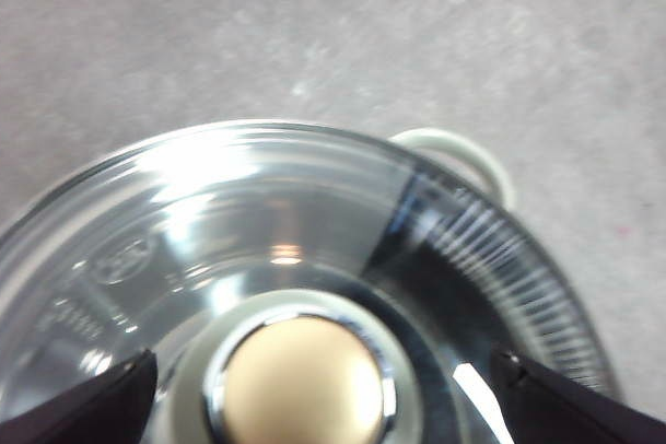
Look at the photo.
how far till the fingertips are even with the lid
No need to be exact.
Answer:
13 cm along the approach axis.
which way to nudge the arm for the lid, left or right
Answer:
Left, that's it.
